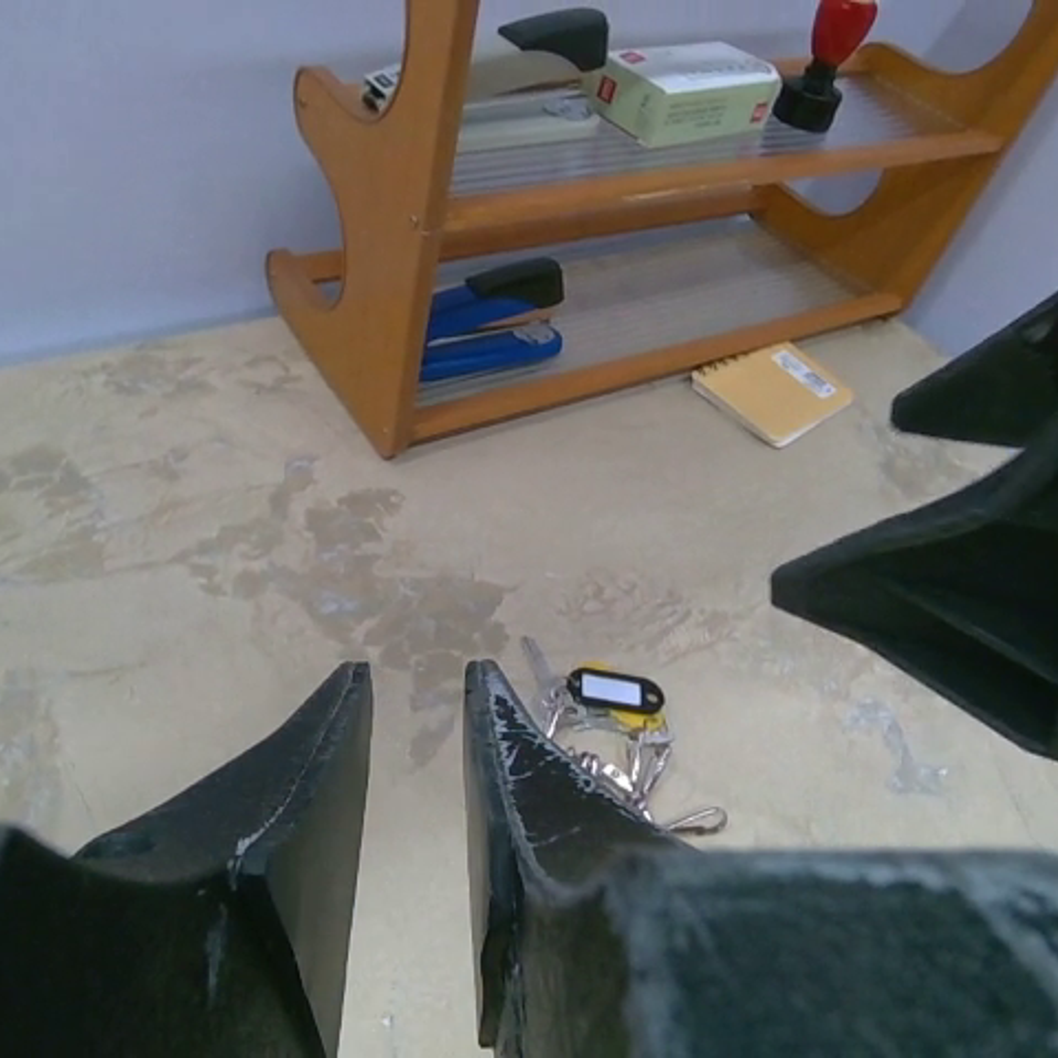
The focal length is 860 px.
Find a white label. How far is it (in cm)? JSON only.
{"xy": [785, 358], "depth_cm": 64.2}
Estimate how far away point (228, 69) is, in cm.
49.9
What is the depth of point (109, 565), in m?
0.432
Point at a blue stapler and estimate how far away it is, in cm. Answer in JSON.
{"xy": [466, 342], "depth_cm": 56.5}
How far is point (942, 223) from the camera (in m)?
0.661
